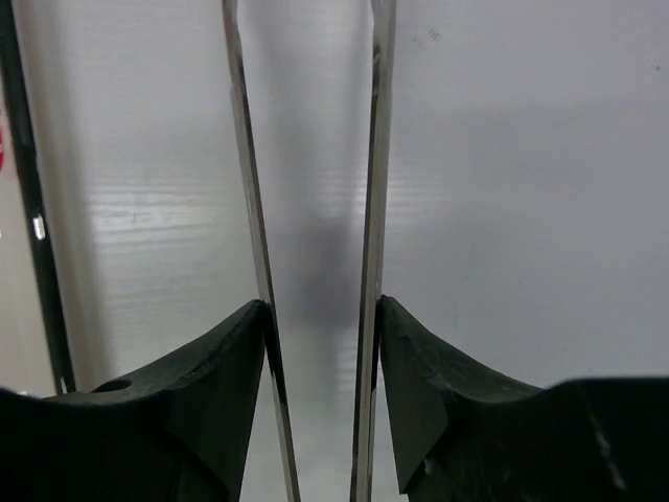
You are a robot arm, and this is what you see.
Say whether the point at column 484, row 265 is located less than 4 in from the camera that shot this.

no

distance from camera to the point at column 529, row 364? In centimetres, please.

20.0 cm

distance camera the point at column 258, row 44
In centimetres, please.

16.6 cm

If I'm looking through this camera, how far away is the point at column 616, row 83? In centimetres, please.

18.6 cm

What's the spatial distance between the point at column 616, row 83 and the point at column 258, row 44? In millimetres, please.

161 mm

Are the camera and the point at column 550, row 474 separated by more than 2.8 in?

no

